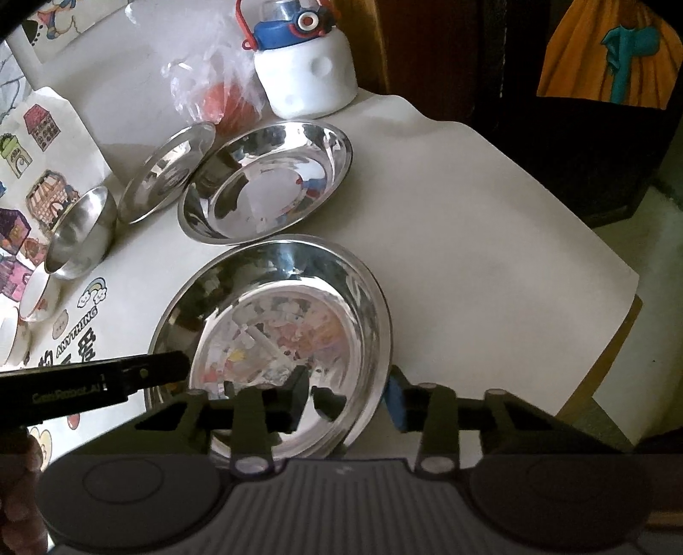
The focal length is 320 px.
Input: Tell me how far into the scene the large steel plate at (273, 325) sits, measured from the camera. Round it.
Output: Approximately 18 centimetres.
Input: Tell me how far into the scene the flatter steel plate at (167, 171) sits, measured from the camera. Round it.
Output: Approximately 34 centimetres.
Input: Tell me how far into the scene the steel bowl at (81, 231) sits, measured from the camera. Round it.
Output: Approximately 29 centimetres.
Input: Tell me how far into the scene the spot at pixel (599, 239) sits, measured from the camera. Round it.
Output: Approximately 19 centimetres.
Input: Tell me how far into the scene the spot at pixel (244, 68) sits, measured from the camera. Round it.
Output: Approximately 29 centimetres.
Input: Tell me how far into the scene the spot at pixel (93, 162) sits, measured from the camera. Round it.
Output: Approximately 28 centimetres.
